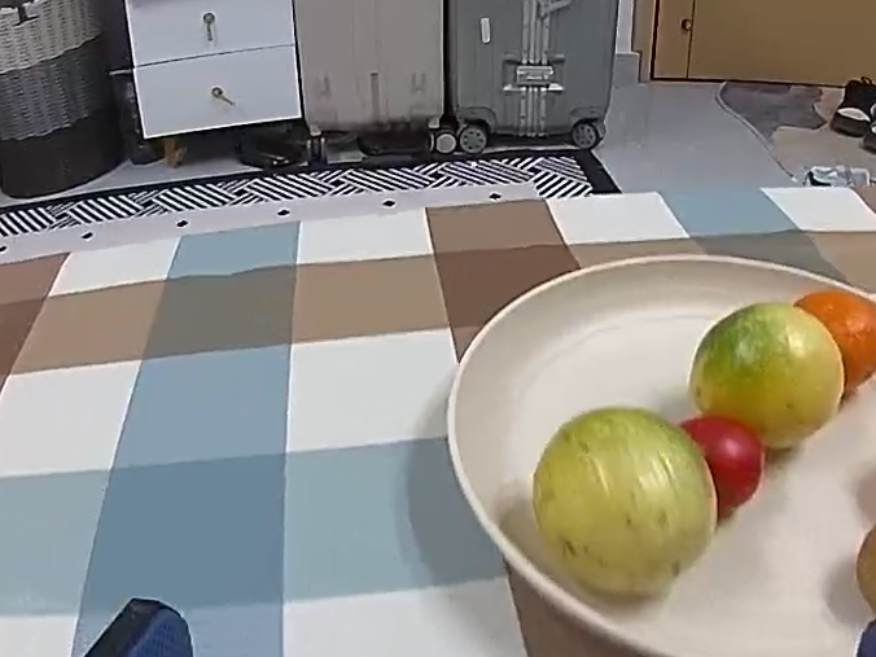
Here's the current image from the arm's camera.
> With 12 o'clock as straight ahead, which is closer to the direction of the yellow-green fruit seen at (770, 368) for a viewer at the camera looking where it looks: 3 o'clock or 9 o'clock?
3 o'clock
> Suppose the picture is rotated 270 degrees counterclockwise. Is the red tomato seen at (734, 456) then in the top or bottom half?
bottom
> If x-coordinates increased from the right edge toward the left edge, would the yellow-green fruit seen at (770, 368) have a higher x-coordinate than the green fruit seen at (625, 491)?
no
